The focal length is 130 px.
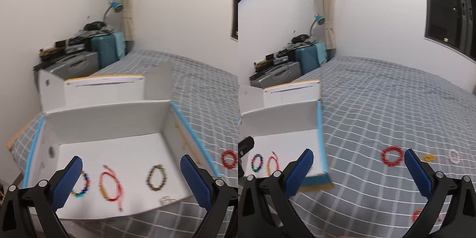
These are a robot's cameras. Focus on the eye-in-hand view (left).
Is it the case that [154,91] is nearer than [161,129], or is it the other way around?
[161,129]

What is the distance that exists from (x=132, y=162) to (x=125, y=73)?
2.057 feet

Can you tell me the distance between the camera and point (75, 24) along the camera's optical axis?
2.610 ft

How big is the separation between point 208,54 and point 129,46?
0.821 m

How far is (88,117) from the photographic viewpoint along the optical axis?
1.013ft

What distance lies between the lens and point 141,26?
0.988 metres

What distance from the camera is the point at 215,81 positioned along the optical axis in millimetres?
737

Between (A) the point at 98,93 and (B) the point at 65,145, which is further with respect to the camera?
(A) the point at 98,93

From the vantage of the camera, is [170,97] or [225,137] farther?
[225,137]

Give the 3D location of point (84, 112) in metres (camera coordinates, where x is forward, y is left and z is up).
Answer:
(0.297, 0.083, 0.016)

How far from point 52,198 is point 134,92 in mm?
507

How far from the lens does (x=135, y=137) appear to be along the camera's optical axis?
37.3cm

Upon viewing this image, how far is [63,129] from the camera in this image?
1.049 feet

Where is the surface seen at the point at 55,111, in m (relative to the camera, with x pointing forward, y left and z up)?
(0.284, 0.156, 0.019)

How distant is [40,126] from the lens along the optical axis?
251mm

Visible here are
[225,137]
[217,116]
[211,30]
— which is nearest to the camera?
[225,137]

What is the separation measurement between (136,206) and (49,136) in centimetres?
27.0

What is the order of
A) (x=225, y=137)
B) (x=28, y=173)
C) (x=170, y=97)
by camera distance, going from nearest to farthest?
(x=28, y=173), (x=170, y=97), (x=225, y=137)

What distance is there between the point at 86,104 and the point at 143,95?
0.243m

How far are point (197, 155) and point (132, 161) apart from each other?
163 mm

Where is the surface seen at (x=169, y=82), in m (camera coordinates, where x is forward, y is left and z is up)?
(0.315, -0.137, 0.102)

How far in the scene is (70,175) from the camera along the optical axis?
0.087 metres

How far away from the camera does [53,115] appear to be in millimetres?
285
